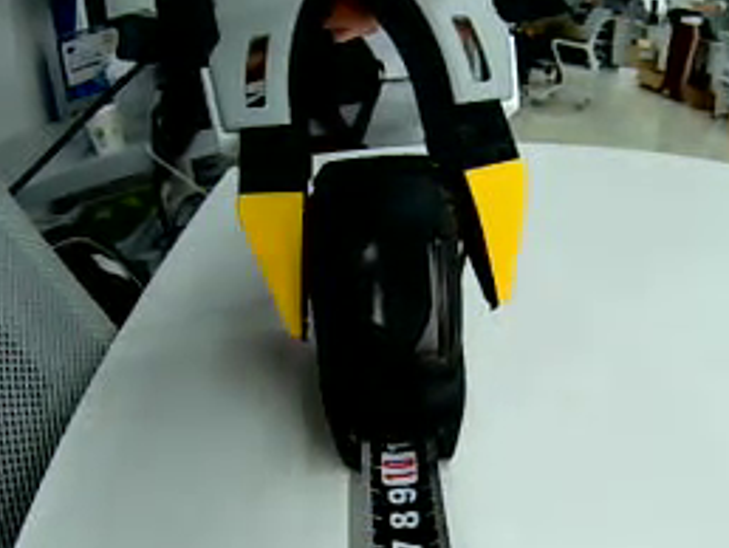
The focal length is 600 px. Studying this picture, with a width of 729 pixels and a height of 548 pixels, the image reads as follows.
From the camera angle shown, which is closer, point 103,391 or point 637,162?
point 103,391

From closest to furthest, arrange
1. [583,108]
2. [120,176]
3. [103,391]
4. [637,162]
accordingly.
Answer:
1. [103,391]
2. [637,162]
3. [120,176]
4. [583,108]

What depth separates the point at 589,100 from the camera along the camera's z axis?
399.8cm

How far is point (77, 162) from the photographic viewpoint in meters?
1.180

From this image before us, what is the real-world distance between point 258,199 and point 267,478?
0.091 m

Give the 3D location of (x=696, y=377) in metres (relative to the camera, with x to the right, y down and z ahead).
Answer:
(0.132, 0.034, 0.211)

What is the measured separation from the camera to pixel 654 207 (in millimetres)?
381

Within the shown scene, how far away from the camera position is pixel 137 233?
1525 millimetres

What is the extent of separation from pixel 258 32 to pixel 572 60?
4.612 metres

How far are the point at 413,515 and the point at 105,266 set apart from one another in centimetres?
87.7

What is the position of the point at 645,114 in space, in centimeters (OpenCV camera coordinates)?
(183.4, -122.6, 373.8)

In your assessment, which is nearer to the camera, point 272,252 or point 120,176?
point 272,252

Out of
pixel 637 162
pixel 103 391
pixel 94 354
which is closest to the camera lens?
pixel 103 391

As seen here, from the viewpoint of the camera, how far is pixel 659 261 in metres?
0.301

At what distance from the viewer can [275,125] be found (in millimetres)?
192

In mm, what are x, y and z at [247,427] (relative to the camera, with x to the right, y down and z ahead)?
(-43, 54, 208)

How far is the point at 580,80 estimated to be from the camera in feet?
14.182

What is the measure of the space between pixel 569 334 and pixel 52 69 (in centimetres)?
299.7

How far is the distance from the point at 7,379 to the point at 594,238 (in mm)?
316

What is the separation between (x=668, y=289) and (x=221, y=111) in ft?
0.719

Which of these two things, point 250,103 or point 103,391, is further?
point 103,391

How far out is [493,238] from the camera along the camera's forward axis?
191 millimetres

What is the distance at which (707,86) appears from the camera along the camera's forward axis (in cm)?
387.6
